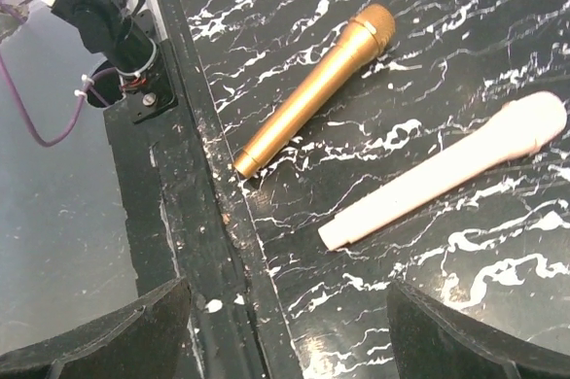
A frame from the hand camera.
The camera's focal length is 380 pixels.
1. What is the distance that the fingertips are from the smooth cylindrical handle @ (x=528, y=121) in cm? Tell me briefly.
29.1 cm away.
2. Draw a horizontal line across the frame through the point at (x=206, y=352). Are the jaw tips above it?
Yes.
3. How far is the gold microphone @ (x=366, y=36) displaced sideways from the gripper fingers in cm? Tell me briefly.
Estimate: 8.0 cm to the right.
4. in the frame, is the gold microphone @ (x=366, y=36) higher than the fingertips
Yes.
